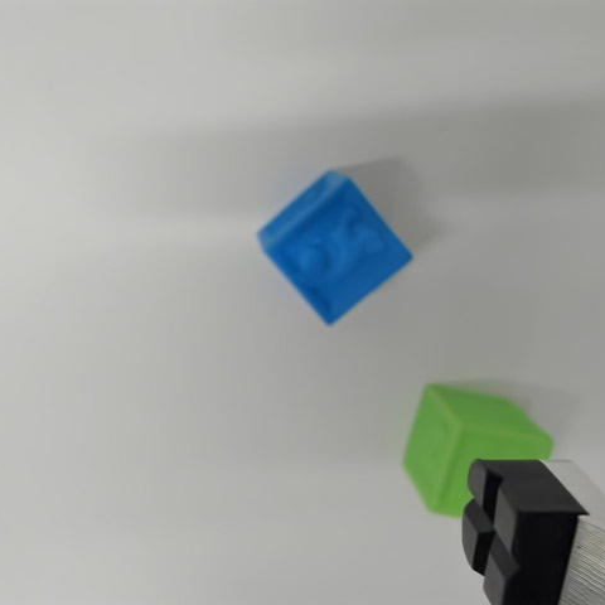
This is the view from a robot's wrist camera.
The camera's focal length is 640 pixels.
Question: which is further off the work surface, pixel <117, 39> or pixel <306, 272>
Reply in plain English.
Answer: The one that's higher is pixel <306, 272>.

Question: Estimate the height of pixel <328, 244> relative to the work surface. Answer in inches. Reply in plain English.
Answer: Measured up from the work surface, pixel <328, 244> is at 1.8 inches.

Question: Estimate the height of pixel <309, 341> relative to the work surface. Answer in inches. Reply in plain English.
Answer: Measured up from the work surface, pixel <309, 341> is at 0.0 inches.

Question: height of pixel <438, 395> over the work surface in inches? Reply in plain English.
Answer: Measured up from the work surface, pixel <438, 395> is at 0.6 inches.

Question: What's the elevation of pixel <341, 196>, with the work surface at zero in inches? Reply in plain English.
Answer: Measured up from the work surface, pixel <341, 196> is at 1.9 inches.

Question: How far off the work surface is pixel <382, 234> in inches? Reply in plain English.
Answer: Pixel <382, 234> is 1.9 inches above the work surface.

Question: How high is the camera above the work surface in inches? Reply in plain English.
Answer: The lens's height over the work surface is 14.2 inches.

